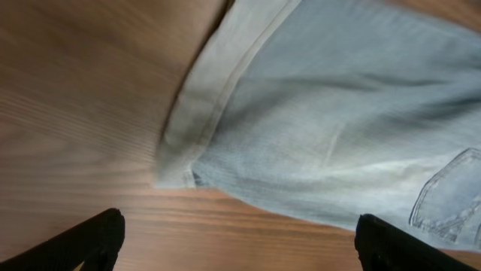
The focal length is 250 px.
Which way should I jog the tool to line it up with the pocket at (448,202), left or right?
(a) left
(b) right
b

Project the fingertip-to-pocket at (448,202) vector onto the approach axis: how long is it?
(a) 0.042 m
(b) 0.088 m
(c) 0.020 m
(d) 0.187 m
d

